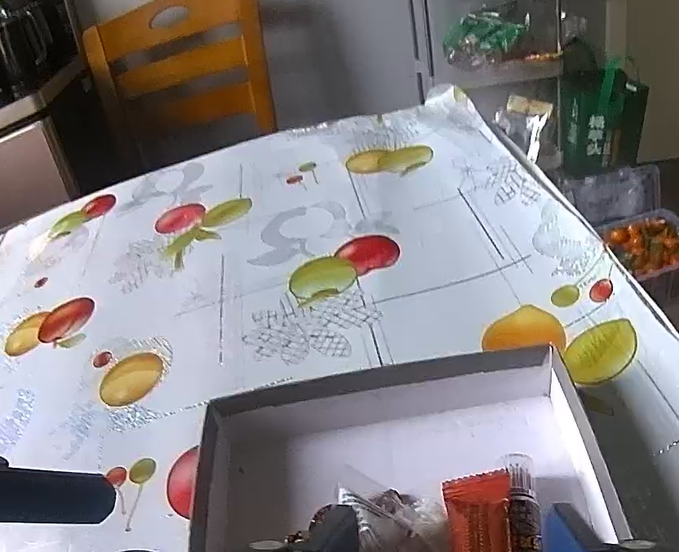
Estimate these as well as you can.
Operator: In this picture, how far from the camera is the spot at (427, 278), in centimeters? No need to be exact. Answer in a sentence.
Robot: From the lens, the spot at (427, 278) is about 44 centimeters away.
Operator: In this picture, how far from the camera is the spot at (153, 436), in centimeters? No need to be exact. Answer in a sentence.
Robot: From the lens, the spot at (153, 436) is about 37 centimeters away.
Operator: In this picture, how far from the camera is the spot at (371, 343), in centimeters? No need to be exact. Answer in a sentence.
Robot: From the lens, the spot at (371, 343) is about 39 centimeters away.
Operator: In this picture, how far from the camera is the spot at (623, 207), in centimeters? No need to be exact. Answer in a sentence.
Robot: From the lens, the spot at (623, 207) is about 155 centimeters away.
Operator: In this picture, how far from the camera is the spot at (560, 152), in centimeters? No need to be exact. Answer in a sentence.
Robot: From the lens, the spot at (560, 152) is about 151 centimeters away.
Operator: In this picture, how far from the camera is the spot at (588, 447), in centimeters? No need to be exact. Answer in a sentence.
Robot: From the lens, the spot at (588, 447) is about 26 centimeters away.
